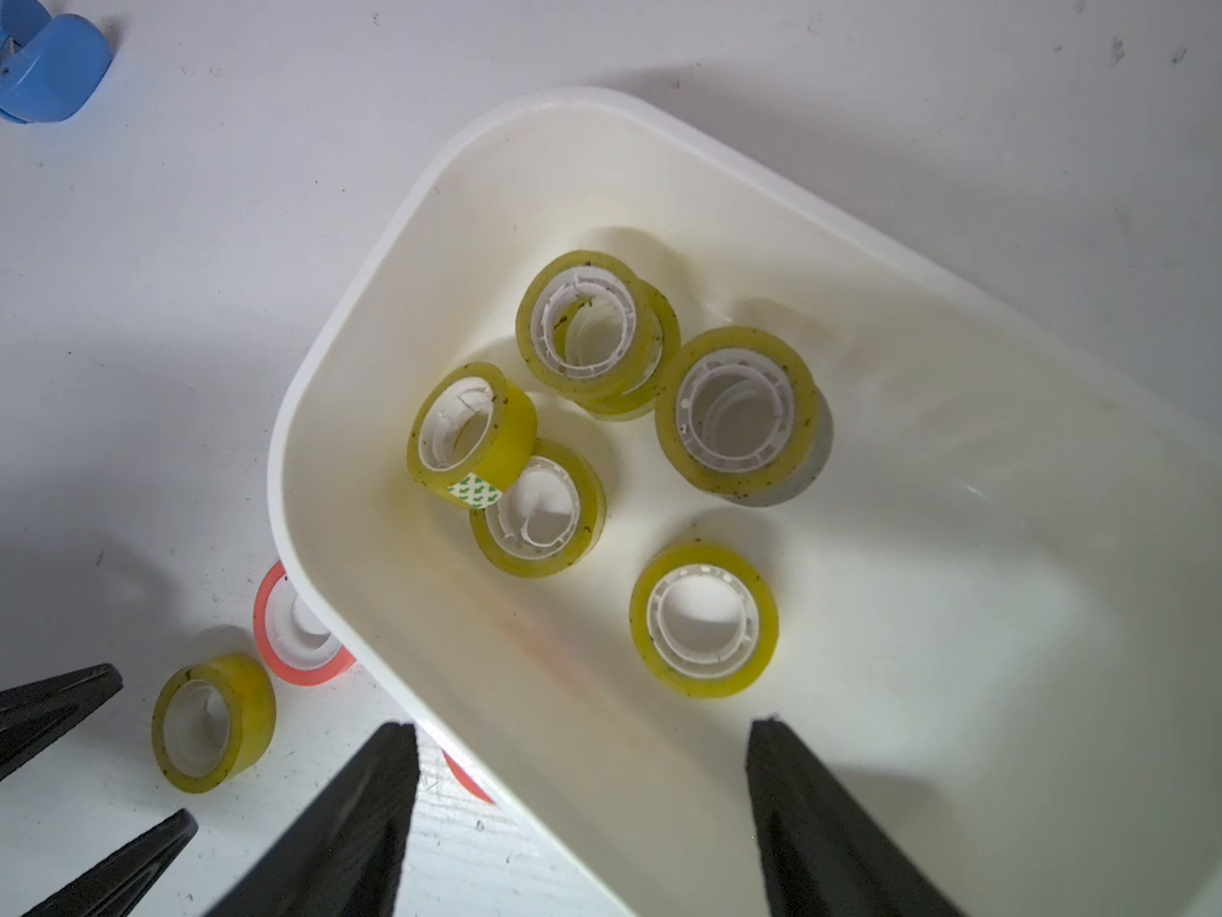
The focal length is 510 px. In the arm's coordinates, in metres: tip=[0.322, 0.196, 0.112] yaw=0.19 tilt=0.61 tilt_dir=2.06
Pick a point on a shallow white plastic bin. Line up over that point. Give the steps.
Shallow white plastic bin: at (1031, 565)
Going straight down, the gripper lands at: (629, 641)
Error right in the image: about 0.130 m
Error up in the image: about 0.026 m
Image right, in the arm's axes = (cos(yaw), sin(yaw)) = (cos(0.19), sin(0.19)) = (0.982, 0.189)
Image up, in the arm's axes = (-sin(yaw), cos(yaw)) = (-0.189, 0.982)
Move = error right * image right + error up * image up = 0.130 * (0.982, 0.189) + 0.026 * (-0.189, 0.982) = (0.123, 0.050) m
Target = tip + move = (0.322, 0.196) + (0.123, 0.050) = (0.445, 0.246) m
Length of the move = sqrt(0.123^2 + 0.050^2) = 0.133 m
Lined up before moving (within 0.02 m)? 0.133 >= 0.02, so no
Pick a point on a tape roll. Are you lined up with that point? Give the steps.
Tape roll: at (216, 698)
Going straight down, the gripper lands at: (629, 641)
Error right in the image: about -0.190 m
Error up in the image: about -0.038 m
Image right, in the arm's axes = (cos(yaw), sin(yaw)) = (cos(0.19), sin(0.19)) = (0.982, 0.189)
Image up, in the arm's axes = (-sin(yaw), cos(yaw)) = (-0.189, 0.982)
Move = error right * image right + error up * image up = -0.190 * (0.982, 0.189) + (-0.038) * (-0.189, 0.982) = (-0.179, -0.073) m
Target = tip + move = (0.322, 0.196) + (-0.179, -0.073) = (0.143, 0.123) m
Length of the move = sqrt((-0.179)^2 + (-0.073)^2) = 0.193 m
Lined up (within 0.02 m)? 0.193 >= 0.02, so no
